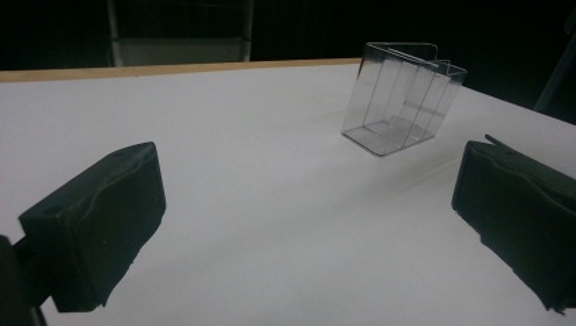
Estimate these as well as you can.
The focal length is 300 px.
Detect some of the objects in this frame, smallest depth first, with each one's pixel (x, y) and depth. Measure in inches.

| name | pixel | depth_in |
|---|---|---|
| clear plastic container | [402, 94] | 11.4 |
| chair | [143, 31] | 62.5 |

